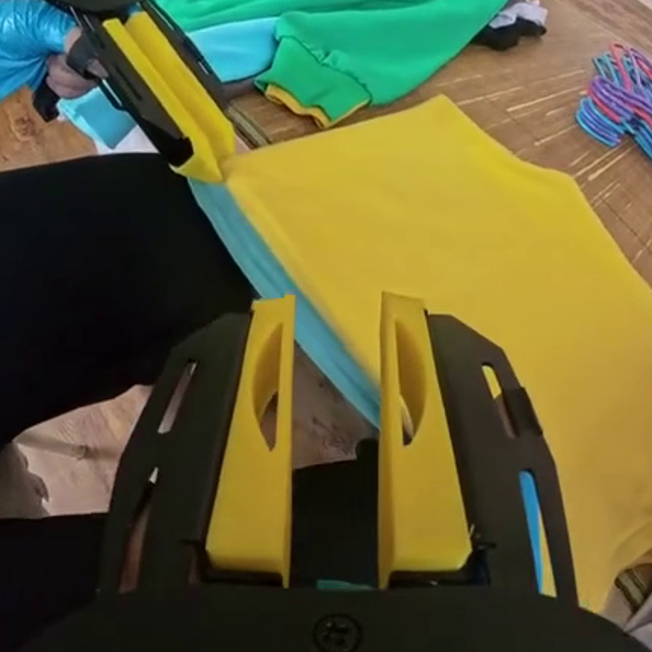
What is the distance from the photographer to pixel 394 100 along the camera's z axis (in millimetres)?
357

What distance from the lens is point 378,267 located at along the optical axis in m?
0.252

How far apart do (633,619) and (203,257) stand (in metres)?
0.375

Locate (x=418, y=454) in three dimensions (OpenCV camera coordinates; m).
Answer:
(0.017, 0.024, 0.075)

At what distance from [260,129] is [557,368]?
279 mm

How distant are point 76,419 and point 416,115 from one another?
767 millimetres

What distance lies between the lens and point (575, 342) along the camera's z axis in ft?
0.837

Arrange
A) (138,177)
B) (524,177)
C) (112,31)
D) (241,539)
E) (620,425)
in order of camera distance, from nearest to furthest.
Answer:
(241,539) < (112,31) < (620,425) < (138,177) < (524,177)

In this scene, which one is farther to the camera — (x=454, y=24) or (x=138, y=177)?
(x=454, y=24)

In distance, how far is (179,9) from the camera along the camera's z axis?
1.197 ft

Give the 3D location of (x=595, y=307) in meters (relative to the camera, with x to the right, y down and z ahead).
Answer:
(0.195, -0.012, 0.271)

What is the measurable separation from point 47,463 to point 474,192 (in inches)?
32.21

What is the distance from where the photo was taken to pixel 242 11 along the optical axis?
1.067 feet

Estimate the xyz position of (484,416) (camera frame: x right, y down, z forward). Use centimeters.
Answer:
(3.2, 1.8, 8.1)

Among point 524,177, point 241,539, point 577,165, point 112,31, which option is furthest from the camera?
point 577,165

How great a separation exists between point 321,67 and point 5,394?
0.348 metres

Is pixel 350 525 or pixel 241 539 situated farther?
pixel 350 525

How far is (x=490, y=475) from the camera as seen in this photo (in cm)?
7.1

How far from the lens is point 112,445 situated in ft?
2.339

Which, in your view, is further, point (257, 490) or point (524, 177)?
point (524, 177)

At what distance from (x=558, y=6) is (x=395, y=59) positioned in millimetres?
735

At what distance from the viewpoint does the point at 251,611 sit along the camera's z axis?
1.91 inches

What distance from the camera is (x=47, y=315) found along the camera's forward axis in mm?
225
